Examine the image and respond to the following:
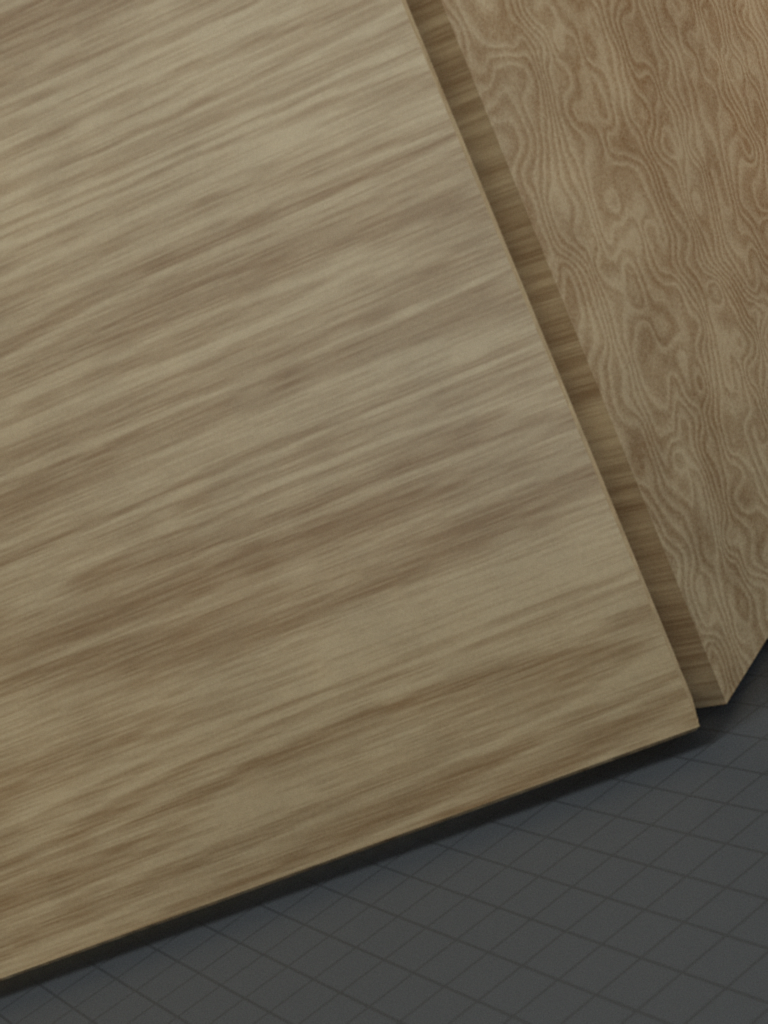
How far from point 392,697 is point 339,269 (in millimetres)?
81

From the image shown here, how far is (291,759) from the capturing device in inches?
13.24

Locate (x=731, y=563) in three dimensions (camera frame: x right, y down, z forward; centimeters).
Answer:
(7.0, 1.0, 35.5)

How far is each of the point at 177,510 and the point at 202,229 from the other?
0.052 m

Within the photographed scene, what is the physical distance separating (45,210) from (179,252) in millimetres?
25

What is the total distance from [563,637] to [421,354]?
0.194 feet

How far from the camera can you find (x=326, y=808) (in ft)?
1.111

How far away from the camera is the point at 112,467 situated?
0.322m

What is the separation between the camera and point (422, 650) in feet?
1.076

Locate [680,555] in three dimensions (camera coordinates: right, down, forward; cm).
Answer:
(5.7, 0.8, 33.7)

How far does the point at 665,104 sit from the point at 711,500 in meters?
0.087

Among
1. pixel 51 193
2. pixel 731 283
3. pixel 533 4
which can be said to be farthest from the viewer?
pixel 731 283

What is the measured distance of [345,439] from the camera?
31.7 centimetres

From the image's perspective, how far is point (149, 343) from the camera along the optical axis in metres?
0.315

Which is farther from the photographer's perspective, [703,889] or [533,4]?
[533,4]

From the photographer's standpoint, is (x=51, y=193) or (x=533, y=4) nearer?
(x=51, y=193)

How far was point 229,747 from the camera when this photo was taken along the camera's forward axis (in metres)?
0.336

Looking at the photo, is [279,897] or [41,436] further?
[279,897]

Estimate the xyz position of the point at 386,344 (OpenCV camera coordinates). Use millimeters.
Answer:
(0, -30, 312)

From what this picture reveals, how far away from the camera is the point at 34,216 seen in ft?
1.015

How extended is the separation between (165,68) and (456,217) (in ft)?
0.183

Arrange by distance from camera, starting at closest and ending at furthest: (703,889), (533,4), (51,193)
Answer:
(703,889) → (51,193) → (533,4)

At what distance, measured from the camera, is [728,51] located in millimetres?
408
